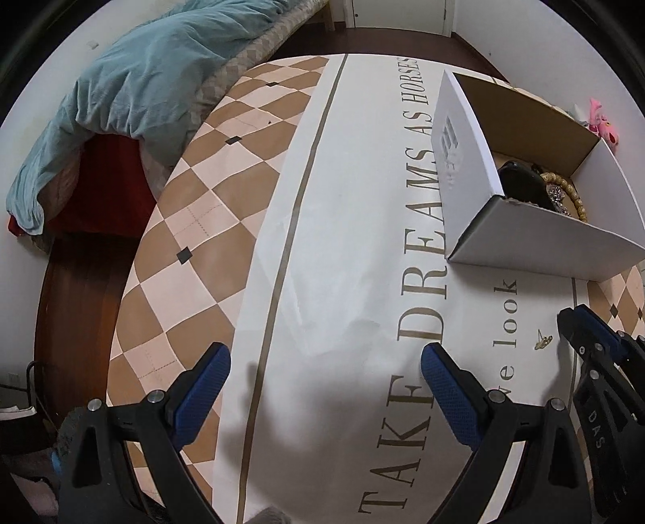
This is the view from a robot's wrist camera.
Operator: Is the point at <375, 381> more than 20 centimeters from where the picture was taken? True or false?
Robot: false
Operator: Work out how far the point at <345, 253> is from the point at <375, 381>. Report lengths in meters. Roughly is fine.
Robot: around 0.08 meters
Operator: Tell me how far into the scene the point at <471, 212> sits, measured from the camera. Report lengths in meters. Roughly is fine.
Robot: around 0.10 meters
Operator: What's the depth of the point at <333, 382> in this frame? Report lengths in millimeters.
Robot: around 127 millimeters
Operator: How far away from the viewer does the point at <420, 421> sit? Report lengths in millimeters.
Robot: around 113 millimeters
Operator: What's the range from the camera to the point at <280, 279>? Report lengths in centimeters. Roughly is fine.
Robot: around 15 centimeters
